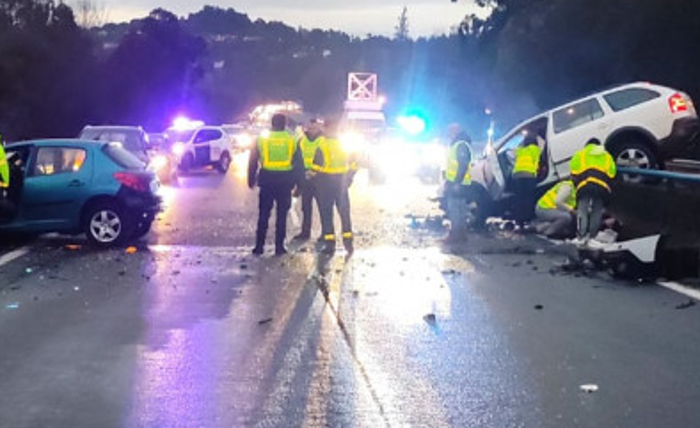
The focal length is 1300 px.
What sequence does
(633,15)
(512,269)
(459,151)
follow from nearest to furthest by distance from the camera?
(512,269) < (459,151) < (633,15)

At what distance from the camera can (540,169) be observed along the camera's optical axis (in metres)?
23.0

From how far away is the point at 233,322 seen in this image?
37.5 feet

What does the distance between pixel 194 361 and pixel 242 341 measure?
963 mm

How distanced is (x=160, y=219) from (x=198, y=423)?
16496mm

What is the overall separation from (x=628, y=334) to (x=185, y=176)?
113ft

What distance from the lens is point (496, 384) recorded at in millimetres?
8788

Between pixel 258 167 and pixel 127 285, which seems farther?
pixel 258 167

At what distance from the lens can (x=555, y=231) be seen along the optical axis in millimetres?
20664

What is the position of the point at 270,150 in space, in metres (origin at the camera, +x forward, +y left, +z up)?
(18.06, 1.10, 0.89)

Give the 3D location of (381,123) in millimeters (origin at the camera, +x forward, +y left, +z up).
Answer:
(51262, -1194, 3536)

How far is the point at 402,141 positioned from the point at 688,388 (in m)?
37.0

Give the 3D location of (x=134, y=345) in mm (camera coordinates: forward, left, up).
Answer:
(10079, 1683, -1028)

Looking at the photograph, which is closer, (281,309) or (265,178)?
(281,309)

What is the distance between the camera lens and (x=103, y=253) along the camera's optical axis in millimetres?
17571

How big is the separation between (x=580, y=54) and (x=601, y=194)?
4556 cm

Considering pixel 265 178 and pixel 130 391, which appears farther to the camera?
pixel 265 178

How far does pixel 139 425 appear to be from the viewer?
24.0ft

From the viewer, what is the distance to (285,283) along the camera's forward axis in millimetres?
14426

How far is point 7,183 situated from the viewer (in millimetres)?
17340

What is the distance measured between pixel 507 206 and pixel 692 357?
13.2 m

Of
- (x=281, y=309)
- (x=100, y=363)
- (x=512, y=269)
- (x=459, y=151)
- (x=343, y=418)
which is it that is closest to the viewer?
(x=343, y=418)

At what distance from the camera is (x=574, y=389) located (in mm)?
8662
